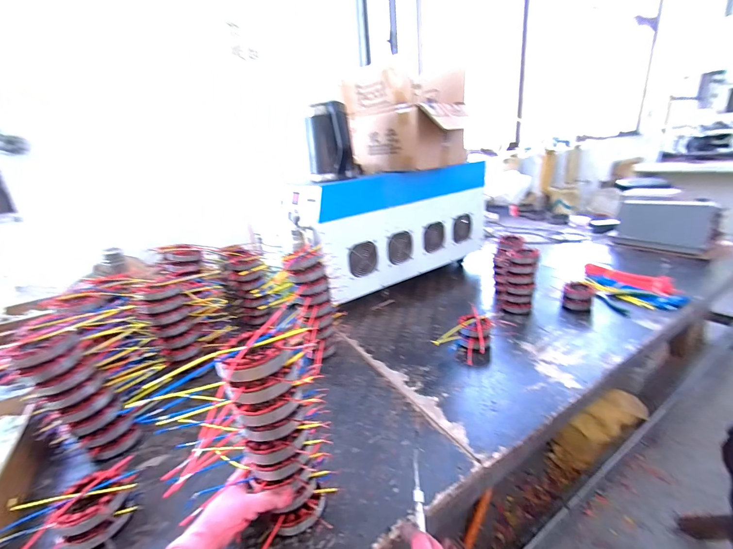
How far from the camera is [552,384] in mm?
678

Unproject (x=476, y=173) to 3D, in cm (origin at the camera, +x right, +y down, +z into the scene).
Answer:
(41.9, -38.4, 123.6)

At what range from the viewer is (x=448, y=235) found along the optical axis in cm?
123.7

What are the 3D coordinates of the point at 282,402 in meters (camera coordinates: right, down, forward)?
(-0.104, 0.159, 0.402)

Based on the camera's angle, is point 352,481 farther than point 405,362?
No

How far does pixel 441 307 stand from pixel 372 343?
29.3cm

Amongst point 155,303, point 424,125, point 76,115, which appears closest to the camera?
point 155,303

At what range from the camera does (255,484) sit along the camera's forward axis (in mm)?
446

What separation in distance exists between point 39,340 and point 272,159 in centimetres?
155.1

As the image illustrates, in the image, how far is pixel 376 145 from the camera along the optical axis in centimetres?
108.1

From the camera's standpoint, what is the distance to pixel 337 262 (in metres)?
0.995

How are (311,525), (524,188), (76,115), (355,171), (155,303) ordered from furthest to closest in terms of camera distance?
1. (524,188)
2. (76,115)
3. (355,171)
4. (155,303)
5. (311,525)

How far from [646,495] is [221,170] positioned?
2312 millimetres

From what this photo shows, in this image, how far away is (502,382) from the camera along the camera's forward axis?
716 millimetres

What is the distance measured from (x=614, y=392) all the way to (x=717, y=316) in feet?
2.797

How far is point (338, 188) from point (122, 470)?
2.531 feet

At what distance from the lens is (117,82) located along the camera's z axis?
1600mm

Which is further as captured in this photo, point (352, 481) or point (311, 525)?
point (352, 481)

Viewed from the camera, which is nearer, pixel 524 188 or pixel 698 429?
pixel 698 429

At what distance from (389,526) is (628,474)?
96.4cm

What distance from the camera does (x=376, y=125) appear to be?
1048 millimetres

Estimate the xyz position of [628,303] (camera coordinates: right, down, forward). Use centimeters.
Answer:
(76.3, 8.4, 94.4)

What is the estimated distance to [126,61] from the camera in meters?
1.572
